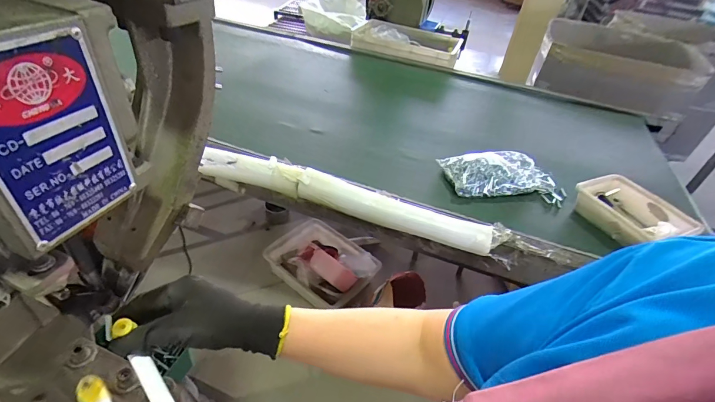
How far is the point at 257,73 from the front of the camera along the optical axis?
5.368ft

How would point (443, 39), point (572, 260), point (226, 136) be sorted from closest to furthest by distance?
point (572, 260)
point (226, 136)
point (443, 39)

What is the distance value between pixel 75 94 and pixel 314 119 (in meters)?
1.044

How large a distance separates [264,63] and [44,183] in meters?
1.611

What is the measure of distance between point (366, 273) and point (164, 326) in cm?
143.5

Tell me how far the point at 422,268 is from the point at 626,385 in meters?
1.786

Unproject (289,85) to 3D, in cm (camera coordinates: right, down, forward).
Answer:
(-27.5, -46.7, 146.8)

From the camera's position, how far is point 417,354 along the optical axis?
34.8 centimetres

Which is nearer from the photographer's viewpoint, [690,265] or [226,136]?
[690,265]

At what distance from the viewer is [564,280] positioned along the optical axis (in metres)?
0.269

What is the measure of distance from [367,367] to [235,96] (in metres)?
1.050

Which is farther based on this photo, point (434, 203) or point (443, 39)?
point (443, 39)

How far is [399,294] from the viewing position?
1.467 metres

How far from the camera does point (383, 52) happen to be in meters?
1.967

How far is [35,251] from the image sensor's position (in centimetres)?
21.1

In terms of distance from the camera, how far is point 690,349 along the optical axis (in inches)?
6.65

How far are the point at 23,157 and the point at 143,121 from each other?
0.105 meters

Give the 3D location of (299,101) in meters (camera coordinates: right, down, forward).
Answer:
(-0.213, -0.365, 1.337)

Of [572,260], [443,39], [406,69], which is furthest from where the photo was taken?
[443,39]

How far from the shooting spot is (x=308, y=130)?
118.2 centimetres

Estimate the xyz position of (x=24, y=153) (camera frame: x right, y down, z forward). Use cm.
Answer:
(-17.3, -2.5, 18.9)

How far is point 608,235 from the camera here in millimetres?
922

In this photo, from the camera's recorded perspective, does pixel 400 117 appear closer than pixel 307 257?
Yes
